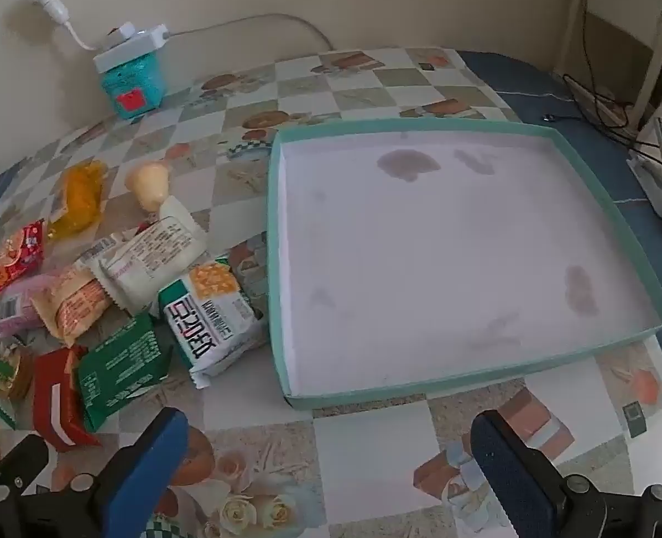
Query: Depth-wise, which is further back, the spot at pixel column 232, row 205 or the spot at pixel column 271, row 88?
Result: The spot at pixel column 271, row 88.
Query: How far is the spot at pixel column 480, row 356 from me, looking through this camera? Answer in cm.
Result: About 18.9 centimetres.
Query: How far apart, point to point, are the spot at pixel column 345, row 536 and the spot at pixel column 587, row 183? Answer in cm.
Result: About 34.9 centimetres.
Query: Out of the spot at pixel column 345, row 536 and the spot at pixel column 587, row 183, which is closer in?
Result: The spot at pixel column 345, row 536.
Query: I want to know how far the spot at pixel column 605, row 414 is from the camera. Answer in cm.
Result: About 15.5 centimetres.
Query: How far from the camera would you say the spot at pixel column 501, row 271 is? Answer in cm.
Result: About 22.1 centimetres.
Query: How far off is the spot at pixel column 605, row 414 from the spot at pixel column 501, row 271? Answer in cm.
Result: About 12.8 centimetres.
